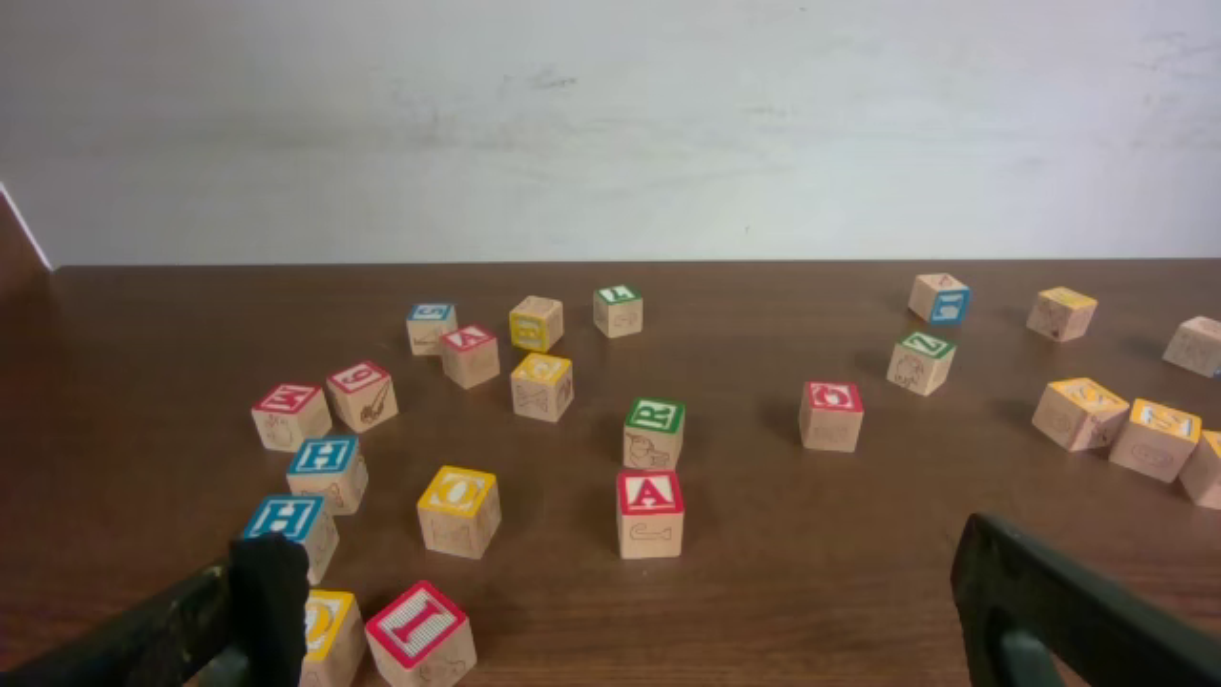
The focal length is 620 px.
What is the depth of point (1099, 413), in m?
0.357
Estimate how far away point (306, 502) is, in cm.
29.3
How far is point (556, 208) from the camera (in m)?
0.598
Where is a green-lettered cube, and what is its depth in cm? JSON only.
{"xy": [655, 432], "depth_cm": 34.3}
